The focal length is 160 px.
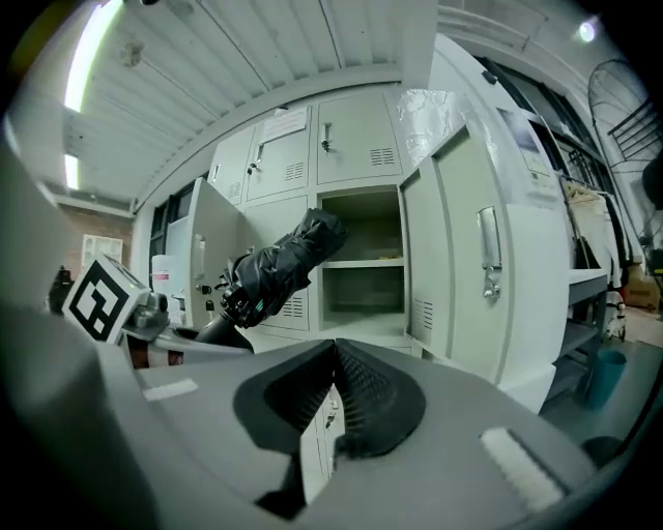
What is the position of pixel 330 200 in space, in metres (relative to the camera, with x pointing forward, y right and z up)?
(0.497, -0.010, 0.207)

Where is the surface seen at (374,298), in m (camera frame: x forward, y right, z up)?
(0.767, 0.205, -0.182)

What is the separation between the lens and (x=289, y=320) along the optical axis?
45.3 cm

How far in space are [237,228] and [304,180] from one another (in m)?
0.296

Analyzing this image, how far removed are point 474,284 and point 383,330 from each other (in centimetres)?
29.1

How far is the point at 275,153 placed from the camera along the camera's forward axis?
1.654 ft

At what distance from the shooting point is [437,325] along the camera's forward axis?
0.263 metres

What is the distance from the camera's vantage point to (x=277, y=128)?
0.510m

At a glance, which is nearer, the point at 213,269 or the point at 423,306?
the point at 423,306

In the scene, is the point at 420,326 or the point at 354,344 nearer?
the point at 354,344

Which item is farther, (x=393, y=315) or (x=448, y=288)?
(x=393, y=315)

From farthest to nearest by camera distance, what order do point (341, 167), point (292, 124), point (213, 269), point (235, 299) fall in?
point (292, 124), point (341, 167), point (213, 269), point (235, 299)

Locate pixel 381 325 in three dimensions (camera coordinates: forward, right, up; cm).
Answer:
(46.9, 15.3, -20.2)

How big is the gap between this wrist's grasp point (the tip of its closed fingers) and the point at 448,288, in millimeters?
252

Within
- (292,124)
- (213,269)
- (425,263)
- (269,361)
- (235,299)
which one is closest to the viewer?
(269,361)

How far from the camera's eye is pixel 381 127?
1.324ft

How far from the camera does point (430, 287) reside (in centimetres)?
30.6

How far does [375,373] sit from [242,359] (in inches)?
2.61

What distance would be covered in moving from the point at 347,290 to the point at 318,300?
38.7 cm

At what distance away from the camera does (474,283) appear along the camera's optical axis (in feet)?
0.635

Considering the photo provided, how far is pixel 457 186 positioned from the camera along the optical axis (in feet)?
0.708

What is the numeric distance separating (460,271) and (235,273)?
334mm

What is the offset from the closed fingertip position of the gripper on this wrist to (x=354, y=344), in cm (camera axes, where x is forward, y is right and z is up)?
(-1.0, 2.1, -0.1)

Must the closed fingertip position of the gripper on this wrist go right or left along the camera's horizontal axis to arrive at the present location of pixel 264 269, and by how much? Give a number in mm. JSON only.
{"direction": "left", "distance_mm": 72}

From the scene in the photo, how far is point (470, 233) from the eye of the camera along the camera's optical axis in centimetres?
20.0

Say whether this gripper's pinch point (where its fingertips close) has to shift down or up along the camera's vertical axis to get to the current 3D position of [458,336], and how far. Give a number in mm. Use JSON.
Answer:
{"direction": "down", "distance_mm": 77}

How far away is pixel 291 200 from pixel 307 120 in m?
0.351
